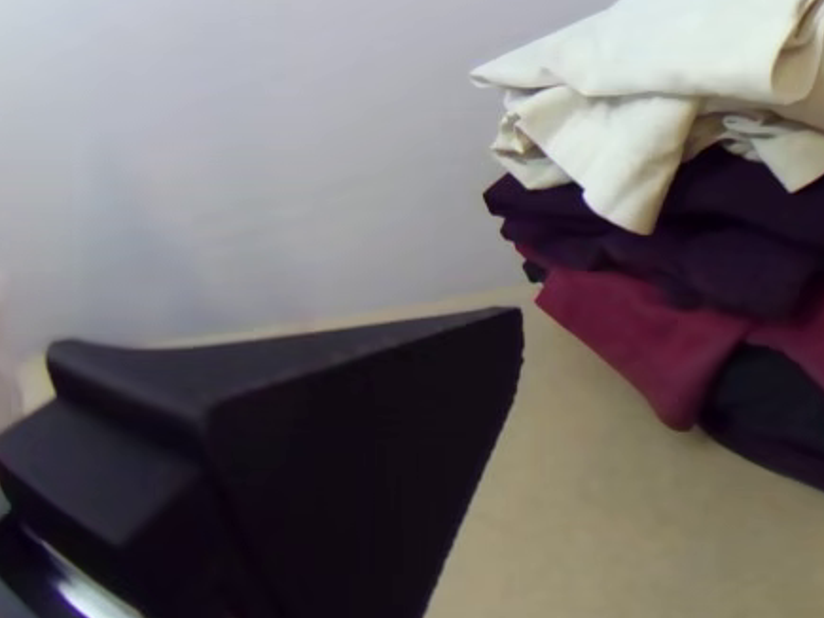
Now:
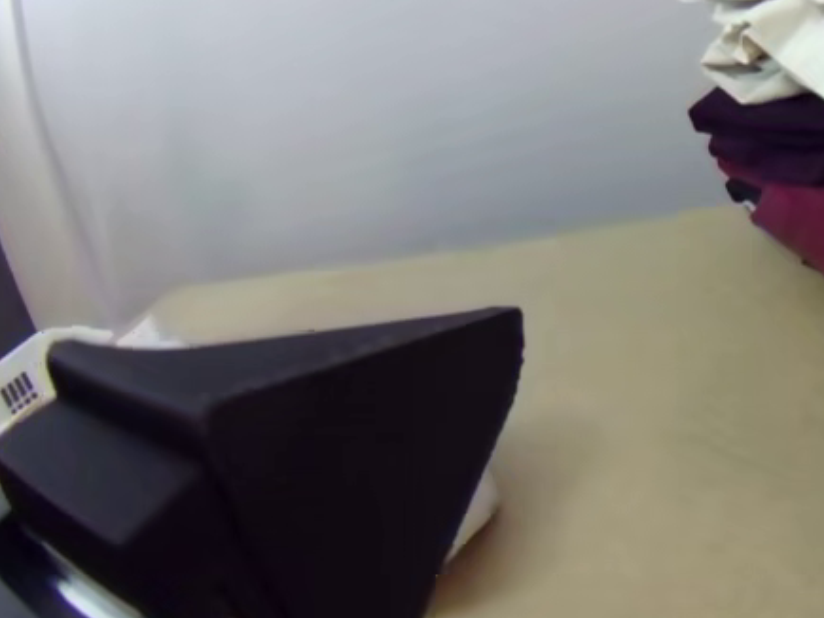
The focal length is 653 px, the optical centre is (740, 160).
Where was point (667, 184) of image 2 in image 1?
[481, 261]
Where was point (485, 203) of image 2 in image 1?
[312, 279]
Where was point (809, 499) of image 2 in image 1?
[582, 574]
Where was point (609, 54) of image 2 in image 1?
[421, 132]
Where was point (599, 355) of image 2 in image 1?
hidden
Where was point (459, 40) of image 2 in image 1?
[283, 116]
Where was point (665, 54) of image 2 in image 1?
[475, 132]
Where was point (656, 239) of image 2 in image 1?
hidden
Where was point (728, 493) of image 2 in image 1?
[509, 568]
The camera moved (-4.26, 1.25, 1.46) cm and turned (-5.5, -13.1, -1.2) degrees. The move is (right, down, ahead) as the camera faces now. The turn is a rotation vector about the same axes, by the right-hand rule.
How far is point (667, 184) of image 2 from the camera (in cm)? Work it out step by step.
Match in image 1: (481, 261)
Lens distortion: too large to triangulate
Depth ≈ 64.7 cm
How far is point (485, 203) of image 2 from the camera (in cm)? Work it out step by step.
Match in image 1: (312, 279)
Lens distortion: too large to triangulate
Depth ≈ 66.6 cm
